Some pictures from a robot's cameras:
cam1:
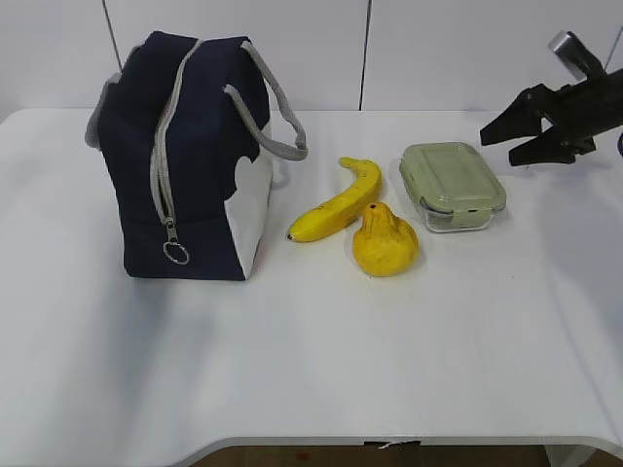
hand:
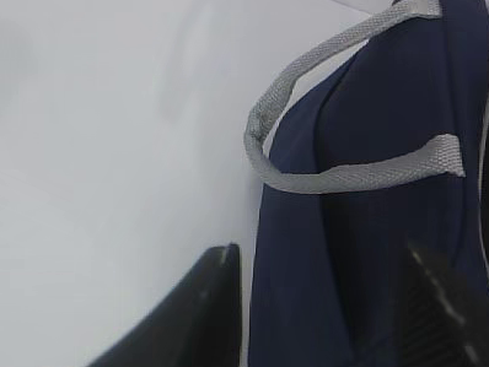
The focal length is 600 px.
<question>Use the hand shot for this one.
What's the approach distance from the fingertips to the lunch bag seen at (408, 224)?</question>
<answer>14.1 centimeters</answer>
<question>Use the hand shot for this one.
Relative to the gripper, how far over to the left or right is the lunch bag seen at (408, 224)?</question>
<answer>4.1 centimeters to the right</answer>
